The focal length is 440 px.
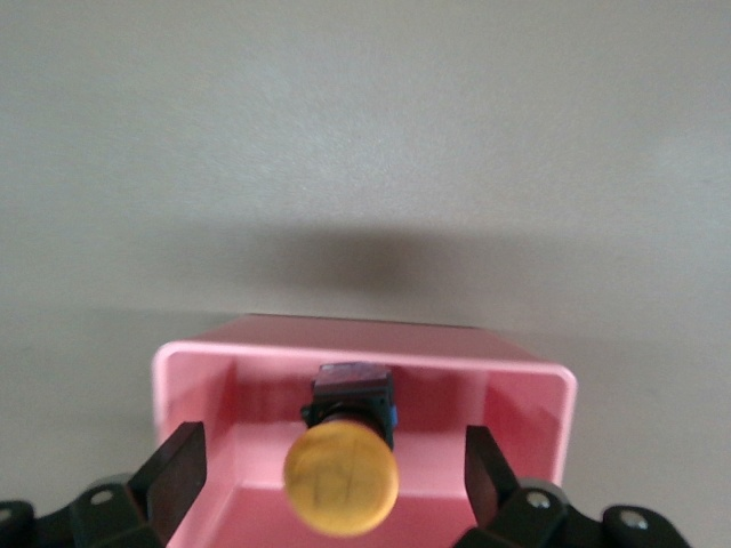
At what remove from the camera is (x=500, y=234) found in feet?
0.709

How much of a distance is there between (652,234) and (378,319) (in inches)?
5.64

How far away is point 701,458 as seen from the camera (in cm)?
23.9

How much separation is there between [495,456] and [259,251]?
140 mm

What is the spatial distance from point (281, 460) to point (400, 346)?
0.349 ft

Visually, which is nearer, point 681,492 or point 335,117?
point 335,117

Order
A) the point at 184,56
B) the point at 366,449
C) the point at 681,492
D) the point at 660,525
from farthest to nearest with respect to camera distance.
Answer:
the point at 681,492
the point at 184,56
the point at 366,449
the point at 660,525

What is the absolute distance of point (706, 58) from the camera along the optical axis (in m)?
0.206

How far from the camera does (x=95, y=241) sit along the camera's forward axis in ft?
0.693

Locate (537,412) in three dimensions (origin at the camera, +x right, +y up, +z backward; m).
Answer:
(0.068, -0.055, -0.178)

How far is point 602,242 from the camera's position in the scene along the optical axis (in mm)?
218

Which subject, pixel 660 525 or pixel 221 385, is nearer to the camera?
pixel 660 525

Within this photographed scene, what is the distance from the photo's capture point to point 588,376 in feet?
0.751

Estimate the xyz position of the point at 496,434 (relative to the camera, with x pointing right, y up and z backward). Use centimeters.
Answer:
(6.2, -7.7, -21.4)

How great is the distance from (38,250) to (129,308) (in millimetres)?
51

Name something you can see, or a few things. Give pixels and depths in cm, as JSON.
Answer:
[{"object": "yellow button", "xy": [340, 481], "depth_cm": 13.7}, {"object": "pink box", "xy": [366, 348], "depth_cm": 16.6}]

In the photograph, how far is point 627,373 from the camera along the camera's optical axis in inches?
9.04

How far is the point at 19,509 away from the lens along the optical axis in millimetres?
109
